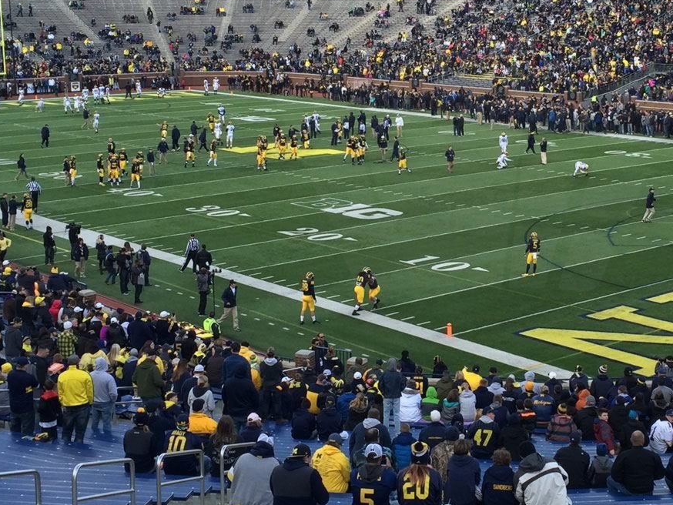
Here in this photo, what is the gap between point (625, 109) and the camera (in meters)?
47.2

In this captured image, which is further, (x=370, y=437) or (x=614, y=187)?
(x=614, y=187)

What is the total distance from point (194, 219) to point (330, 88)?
1235 inches

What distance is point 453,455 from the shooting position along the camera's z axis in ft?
33.4

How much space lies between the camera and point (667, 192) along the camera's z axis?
33.5 metres

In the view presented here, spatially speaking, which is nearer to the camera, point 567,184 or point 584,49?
point 567,184

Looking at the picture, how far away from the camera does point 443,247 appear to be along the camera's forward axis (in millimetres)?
27743

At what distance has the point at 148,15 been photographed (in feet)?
260

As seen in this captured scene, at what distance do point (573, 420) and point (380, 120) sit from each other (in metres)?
34.6

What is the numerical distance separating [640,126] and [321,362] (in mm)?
32709

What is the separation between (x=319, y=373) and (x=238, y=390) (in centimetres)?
301

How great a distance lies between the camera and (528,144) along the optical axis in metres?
41.6

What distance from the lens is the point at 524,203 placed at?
32.4 metres

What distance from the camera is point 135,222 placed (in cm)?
3107

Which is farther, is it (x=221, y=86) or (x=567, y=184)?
(x=221, y=86)

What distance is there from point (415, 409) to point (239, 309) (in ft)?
32.3

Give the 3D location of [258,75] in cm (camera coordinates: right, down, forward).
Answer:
(-429, -978, 6747)

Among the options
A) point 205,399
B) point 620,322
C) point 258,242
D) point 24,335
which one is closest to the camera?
point 205,399

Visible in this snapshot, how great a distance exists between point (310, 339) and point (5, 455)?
9828mm

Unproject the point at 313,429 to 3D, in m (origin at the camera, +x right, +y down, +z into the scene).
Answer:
(-0.22, 1.80, 12.67)

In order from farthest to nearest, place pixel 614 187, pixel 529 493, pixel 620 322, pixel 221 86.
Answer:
pixel 221 86 → pixel 614 187 → pixel 620 322 → pixel 529 493

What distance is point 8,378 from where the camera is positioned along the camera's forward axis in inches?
533

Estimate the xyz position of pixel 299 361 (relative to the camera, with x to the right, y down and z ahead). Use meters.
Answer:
(-0.48, 1.48, 16.96)
